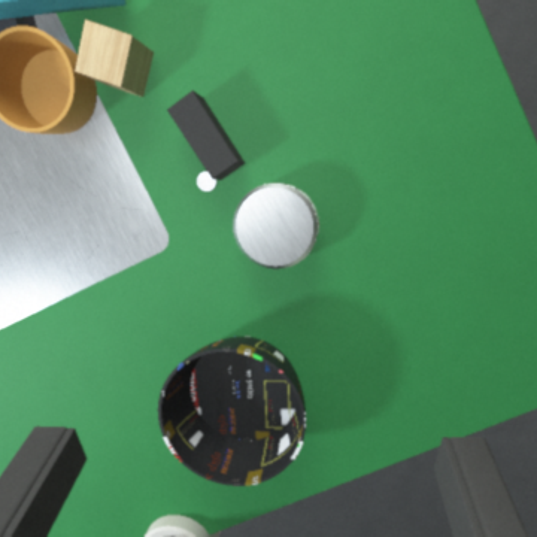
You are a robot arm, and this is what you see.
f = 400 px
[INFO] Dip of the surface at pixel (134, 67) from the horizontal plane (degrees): 90
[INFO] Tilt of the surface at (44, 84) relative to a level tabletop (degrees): 0
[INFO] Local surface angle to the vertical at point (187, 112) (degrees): 90
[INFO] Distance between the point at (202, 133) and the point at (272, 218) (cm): 10.5
